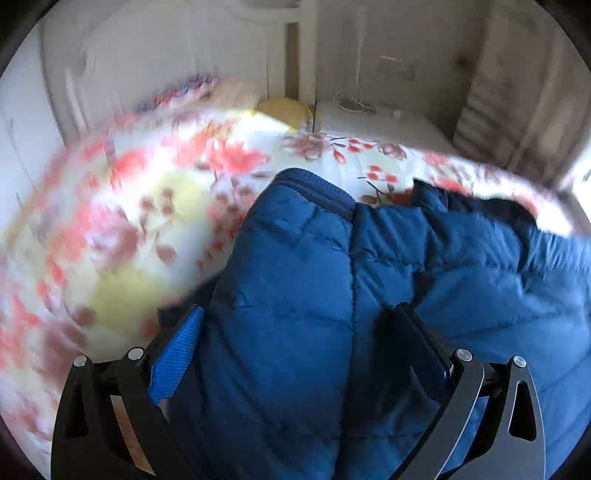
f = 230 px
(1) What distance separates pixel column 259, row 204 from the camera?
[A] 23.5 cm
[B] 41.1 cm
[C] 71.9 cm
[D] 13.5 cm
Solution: [D] 13.5 cm
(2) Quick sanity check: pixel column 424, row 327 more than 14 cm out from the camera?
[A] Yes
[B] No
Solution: [B] No
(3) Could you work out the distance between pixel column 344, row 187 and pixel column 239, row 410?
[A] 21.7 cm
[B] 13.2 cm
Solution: [A] 21.7 cm
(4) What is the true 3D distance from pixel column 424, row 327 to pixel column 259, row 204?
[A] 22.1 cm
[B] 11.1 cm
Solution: [B] 11.1 cm
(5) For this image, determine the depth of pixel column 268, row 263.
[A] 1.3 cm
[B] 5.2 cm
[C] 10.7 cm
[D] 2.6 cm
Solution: [C] 10.7 cm
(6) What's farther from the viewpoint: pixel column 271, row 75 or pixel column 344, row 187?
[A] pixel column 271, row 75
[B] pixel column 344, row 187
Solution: [A] pixel column 271, row 75
